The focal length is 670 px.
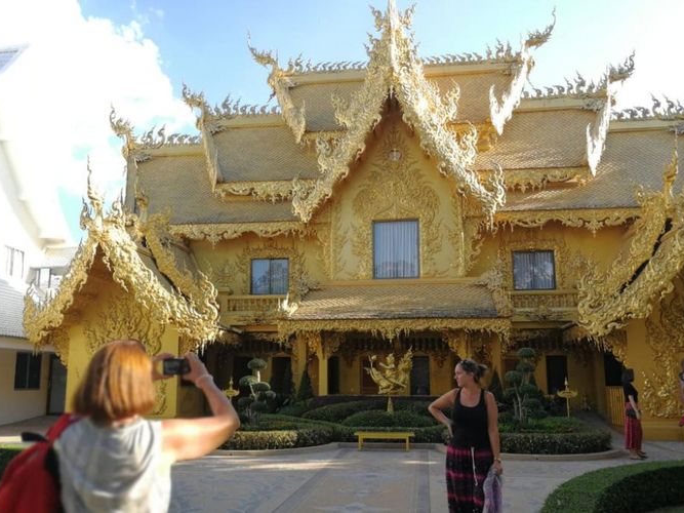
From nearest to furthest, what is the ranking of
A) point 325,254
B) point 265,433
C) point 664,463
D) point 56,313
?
1. point 664,463
2. point 265,433
3. point 56,313
4. point 325,254

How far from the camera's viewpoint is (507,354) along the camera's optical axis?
51.4 feet

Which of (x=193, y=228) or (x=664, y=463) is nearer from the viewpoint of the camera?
(x=664, y=463)

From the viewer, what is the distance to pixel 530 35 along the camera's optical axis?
19.4m

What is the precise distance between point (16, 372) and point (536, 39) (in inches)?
677

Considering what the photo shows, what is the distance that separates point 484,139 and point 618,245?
4493mm

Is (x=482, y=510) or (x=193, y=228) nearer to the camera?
(x=482, y=510)

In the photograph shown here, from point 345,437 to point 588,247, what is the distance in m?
8.10

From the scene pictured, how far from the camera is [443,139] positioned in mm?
15865

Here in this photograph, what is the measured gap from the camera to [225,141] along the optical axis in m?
19.5

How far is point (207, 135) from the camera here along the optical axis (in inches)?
751

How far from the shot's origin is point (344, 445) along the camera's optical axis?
12.1 m

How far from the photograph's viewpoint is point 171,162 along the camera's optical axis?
1982 centimetres

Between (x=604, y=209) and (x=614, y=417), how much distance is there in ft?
15.8

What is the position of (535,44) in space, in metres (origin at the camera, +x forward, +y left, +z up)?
(19.50, -5.67, 6.19)

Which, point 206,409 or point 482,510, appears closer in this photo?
point 482,510

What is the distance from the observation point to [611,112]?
1849 centimetres

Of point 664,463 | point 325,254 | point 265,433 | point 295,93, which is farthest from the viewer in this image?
point 295,93

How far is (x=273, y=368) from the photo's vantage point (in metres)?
16.9

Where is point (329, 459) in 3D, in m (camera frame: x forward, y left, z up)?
(10.45, 0.19, -3.18)

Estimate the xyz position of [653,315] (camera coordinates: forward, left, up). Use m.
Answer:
(13.08, -6.12, -1.16)

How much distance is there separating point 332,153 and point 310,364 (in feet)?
16.9

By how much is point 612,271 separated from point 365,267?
222 inches
